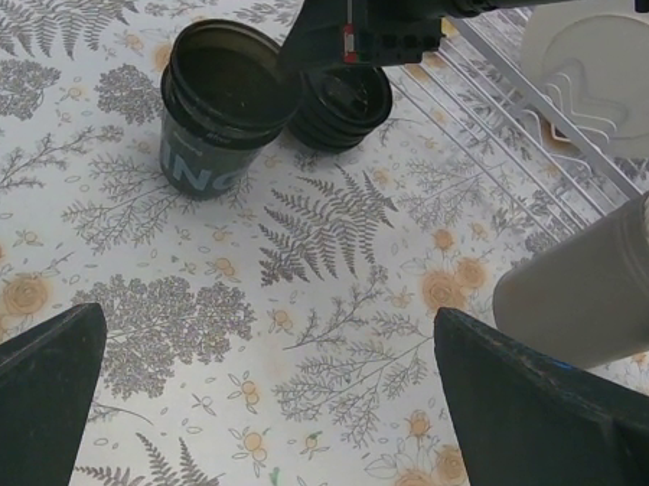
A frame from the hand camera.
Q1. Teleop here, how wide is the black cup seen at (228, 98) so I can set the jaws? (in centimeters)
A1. 8.0cm

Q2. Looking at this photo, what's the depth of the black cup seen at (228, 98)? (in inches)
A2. 16.0in

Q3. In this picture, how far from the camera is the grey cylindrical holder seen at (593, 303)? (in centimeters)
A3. 41.2cm

